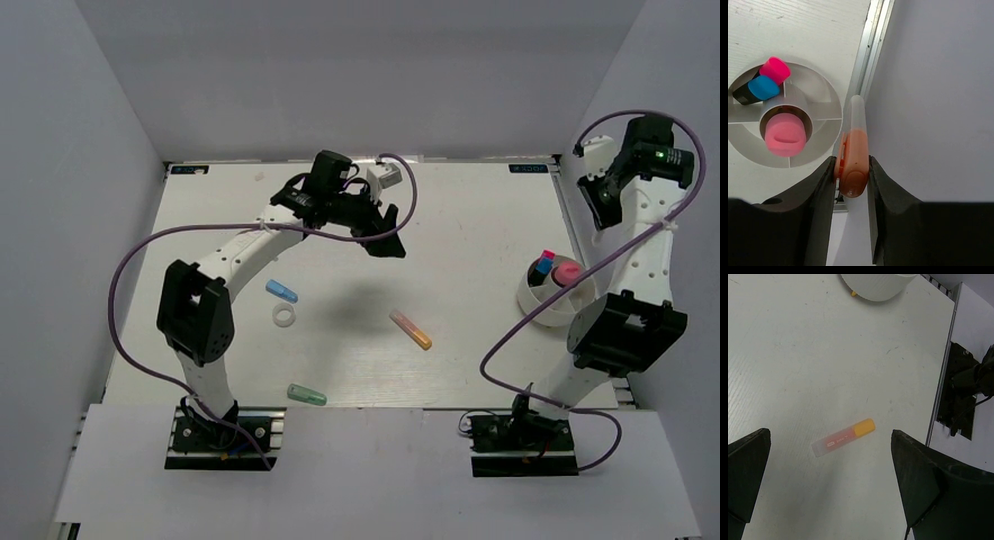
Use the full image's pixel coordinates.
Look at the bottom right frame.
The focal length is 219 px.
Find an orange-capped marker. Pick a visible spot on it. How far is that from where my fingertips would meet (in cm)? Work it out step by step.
Where the fingertips would meet: pixel (829, 434), depth ≈ 14.9 cm
Orange-capped marker: pixel (843, 437), depth ≈ 36.1 cm
Ahead = object depth - fingertip depth = 36.1 - 14.9 = 21.2 cm
Right of the fingertips ≈ 1.5 cm
Down from the fingertips ≈ 2.9 cm
Total distance = sqrt(ahead^2 + right^2 + down^2) = sqrt(21.2^2 + 1.5^2 + 2.9^2) = 21.4 cm
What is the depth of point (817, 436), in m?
0.354
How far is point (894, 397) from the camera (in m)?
0.430
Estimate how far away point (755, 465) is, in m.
0.125
